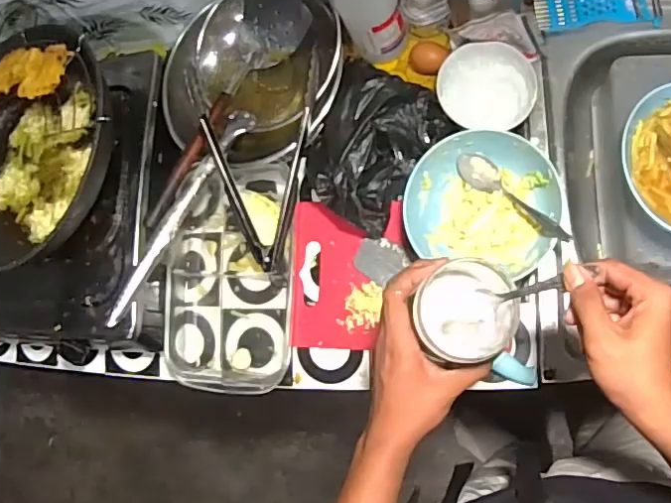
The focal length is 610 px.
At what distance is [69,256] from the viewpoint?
756mm

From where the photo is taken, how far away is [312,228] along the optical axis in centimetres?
79.1

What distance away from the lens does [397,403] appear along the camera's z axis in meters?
0.522

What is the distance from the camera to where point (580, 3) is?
710mm

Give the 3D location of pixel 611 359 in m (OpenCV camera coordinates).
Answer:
(0.199, 0.082, 0.410)

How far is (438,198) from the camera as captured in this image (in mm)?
722

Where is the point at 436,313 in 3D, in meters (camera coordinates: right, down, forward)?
(0.096, 0.060, 0.580)

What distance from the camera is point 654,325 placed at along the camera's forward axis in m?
0.398

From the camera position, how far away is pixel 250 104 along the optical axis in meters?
0.799

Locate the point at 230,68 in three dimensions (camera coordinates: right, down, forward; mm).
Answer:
(-147, -245, 796)

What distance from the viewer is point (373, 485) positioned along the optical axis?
49.8 centimetres

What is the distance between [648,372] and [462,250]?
1.050ft

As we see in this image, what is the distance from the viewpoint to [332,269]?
0.772 meters
